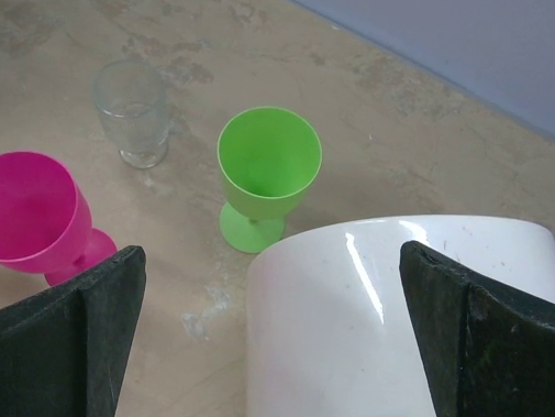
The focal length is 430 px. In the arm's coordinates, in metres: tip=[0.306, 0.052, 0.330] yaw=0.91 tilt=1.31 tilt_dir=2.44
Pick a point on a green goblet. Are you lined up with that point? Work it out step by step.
Green goblet: at (270, 155)
Going straight down, the gripper lands at: (230, 345)
Offset right in the image: about 0.027 m
Offset up in the image: about 0.157 m
Image right, in the arm's axes = (cos(yaw), sin(yaw)) = (cos(0.91), sin(0.91)) = (0.614, 0.790)
Image up, in the arm's axes = (-sin(yaw), cos(yaw)) = (-0.790, 0.614)
Move = offset right * image right + offset up * image up = 0.027 * (0.614, 0.790) + 0.157 * (-0.790, 0.614) = (-0.107, 0.118) m
Goal = tip + move = (0.306, 0.052) + (-0.107, 0.118) = (0.199, 0.170) m
Distance to move = sqrt((-0.107)^2 + 0.118^2) = 0.159 m
Lined up (within 0.02 m)? 0.159 >= 0.02, so no
